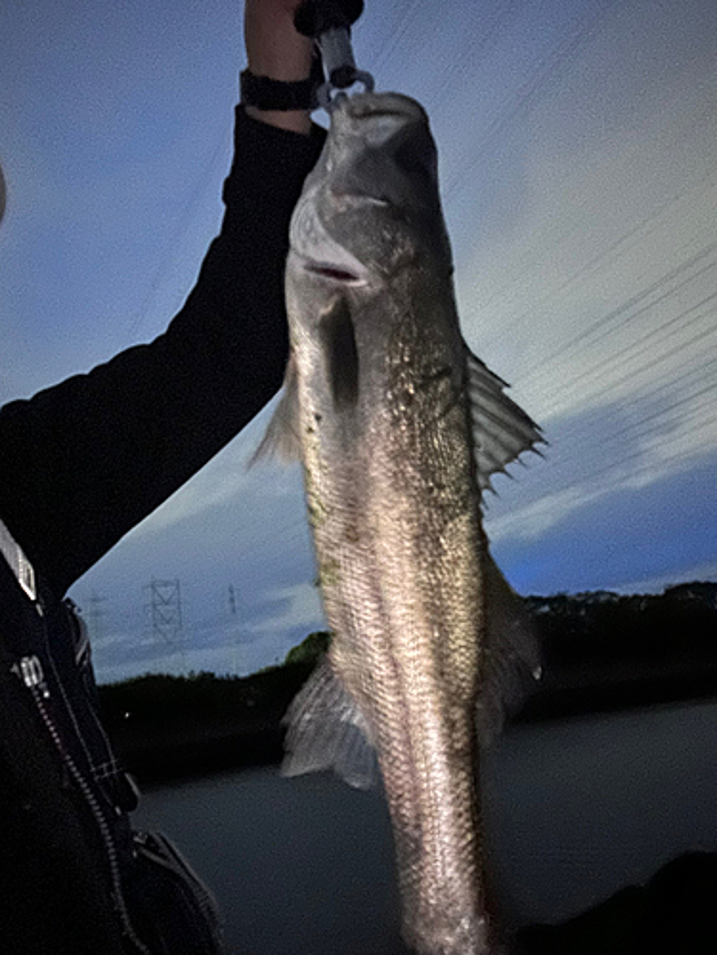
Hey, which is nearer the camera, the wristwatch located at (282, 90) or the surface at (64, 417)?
the wristwatch located at (282, 90)
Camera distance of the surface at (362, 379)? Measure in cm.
~86.2 centimetres
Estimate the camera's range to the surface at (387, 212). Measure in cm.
~90.5 centimetres
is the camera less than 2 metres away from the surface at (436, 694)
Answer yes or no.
yes
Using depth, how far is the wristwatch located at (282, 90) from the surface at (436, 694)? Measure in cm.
~48.9 centimetres
